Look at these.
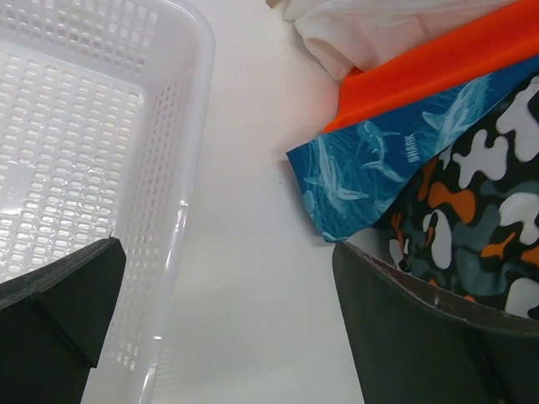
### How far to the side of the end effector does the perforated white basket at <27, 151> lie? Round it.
Roughly 19 cm left.

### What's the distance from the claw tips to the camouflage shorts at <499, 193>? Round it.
About 26 cm.

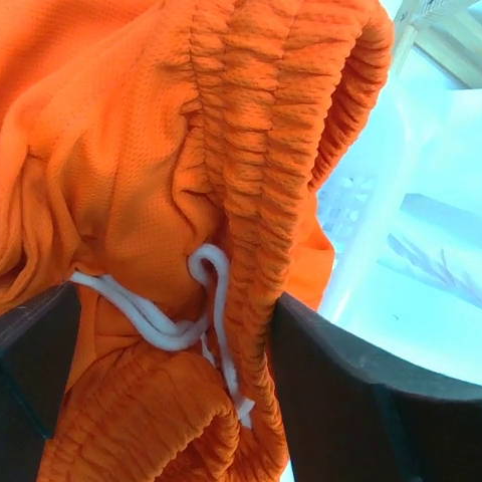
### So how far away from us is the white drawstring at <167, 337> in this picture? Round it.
Estimated at 14 cm.

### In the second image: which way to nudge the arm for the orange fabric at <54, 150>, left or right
Left, judging by the image.

